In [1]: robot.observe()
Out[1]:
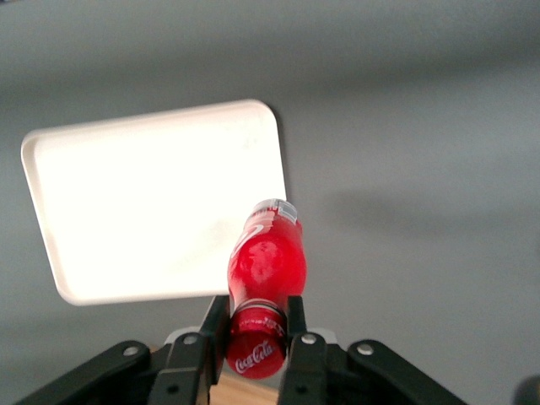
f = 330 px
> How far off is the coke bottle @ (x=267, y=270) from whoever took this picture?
I'd say 0.175 meters.
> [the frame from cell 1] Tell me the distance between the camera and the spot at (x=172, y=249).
Looks like 0.488 meters.
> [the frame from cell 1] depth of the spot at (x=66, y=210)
About 0.487 meters.
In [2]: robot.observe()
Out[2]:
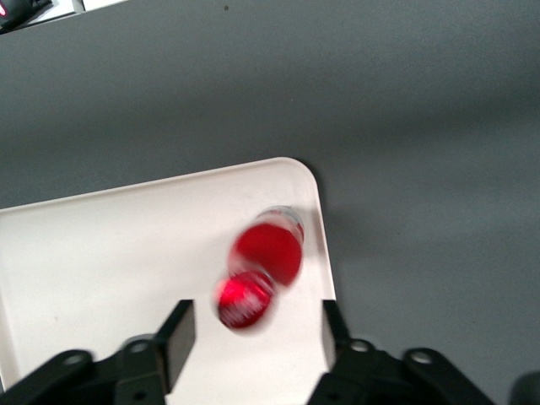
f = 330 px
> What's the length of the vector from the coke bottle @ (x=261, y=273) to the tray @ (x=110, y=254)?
Roughly 0.251 meters.
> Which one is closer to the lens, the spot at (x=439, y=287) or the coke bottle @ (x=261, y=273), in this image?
The coke bottle @ (x=261, y=273).
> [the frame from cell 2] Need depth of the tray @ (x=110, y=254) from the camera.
Roughly 0.342 meters from the viewpoint.
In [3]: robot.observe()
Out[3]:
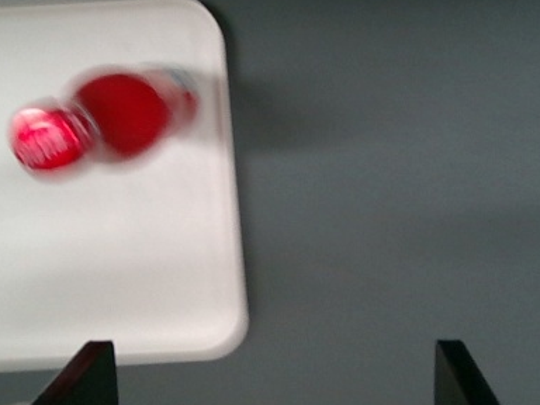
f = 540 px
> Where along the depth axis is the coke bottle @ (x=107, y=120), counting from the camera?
Roughly 0.250 meters.
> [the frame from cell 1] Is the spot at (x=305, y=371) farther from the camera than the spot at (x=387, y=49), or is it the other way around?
That's the spot at (x=387, y=49).
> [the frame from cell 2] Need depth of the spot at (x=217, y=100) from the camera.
Roughly 0.322 meters.
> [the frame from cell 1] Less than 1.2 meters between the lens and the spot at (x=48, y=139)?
Yes.
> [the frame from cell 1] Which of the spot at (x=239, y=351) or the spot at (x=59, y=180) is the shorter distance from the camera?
The spot at (x=239, y=351), it seems.
